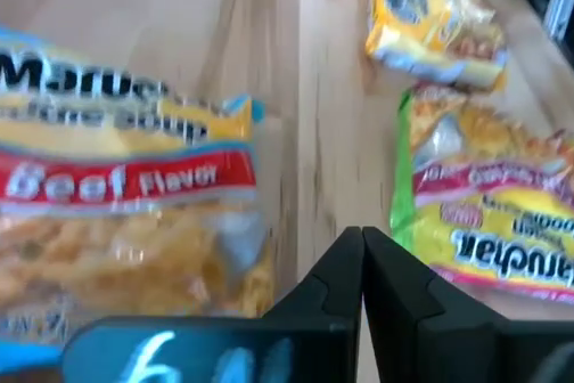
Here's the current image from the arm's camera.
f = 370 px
Left or right: which way must the jaws travel to line up with the yellow Maruchan noodle packet at (436, 35)? Reply in plain English.

In the photo, the yellow Maruchan noodle packet at (436, 35) is found to the right of the gripper.

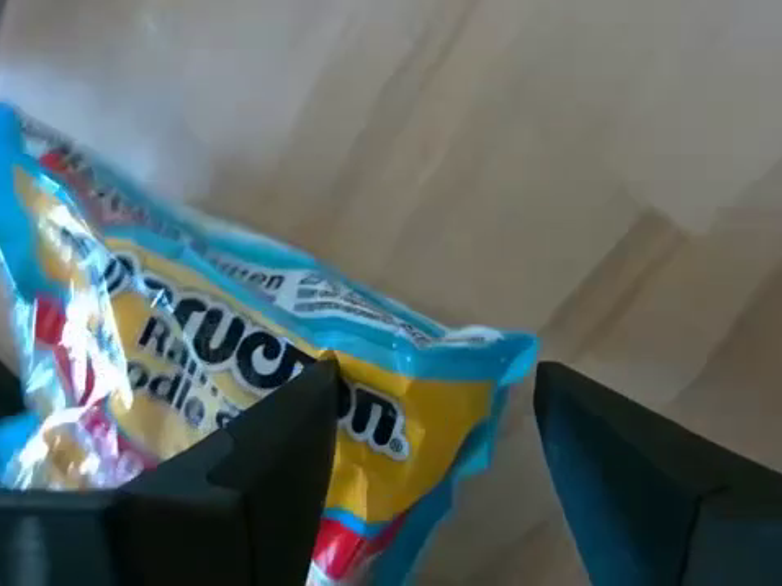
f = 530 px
Left or right: which way must the jaws travel to line up with the packet? Reply in plain English.

In the photo, the packet is found to the left of the gripper.

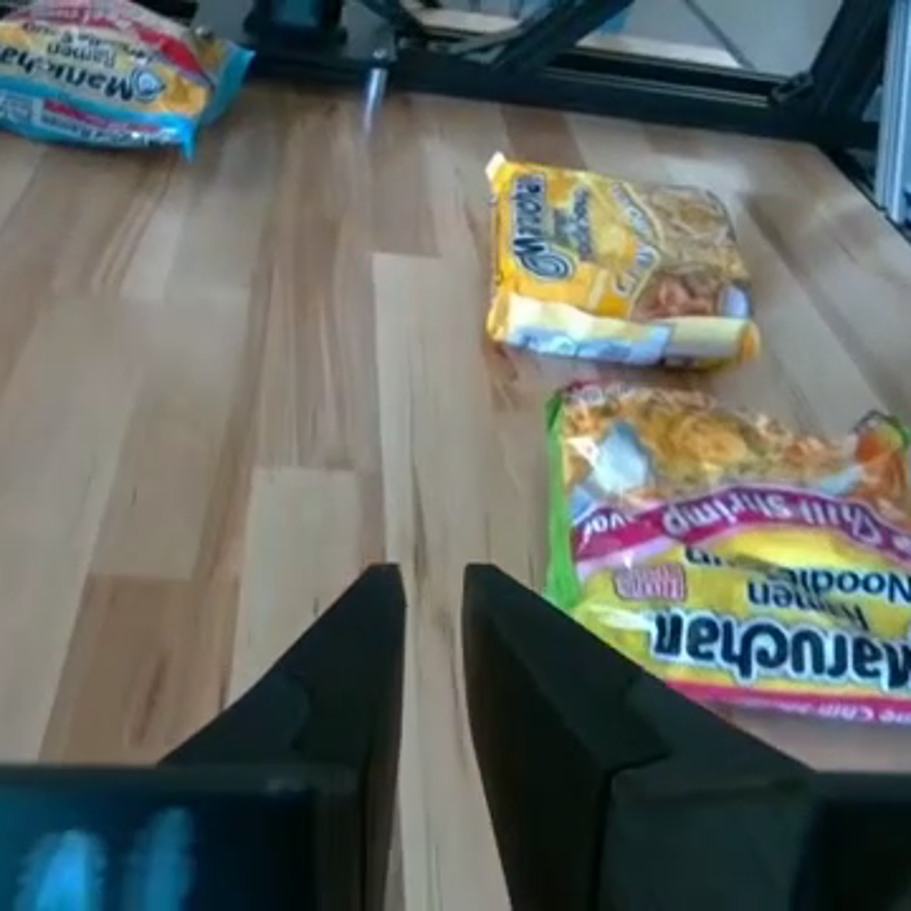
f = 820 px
Left or right: which way must the jaws travel to line up with the yellow Maruchan noodle packet at (747, 565)? Reply in plain English.

In the photo, the yellow Maruchan noodle packet at (747, 565) is found to the right of the gripper.

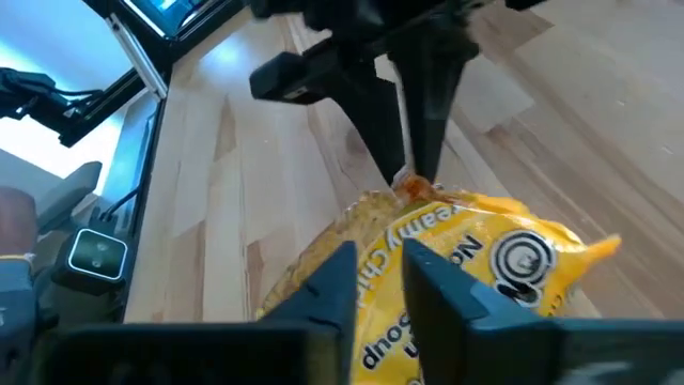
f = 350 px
Left or right: which way must the jaws travel to line up with the yellow Maruchan noodle packet? Reply in plain English.

In the photo, the yellow Maruchan noodle packet is found to the right of the gripper.

